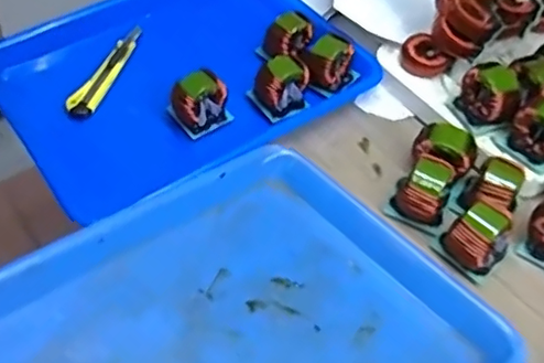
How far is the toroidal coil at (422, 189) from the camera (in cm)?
49.6
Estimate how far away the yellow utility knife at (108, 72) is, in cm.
60.8
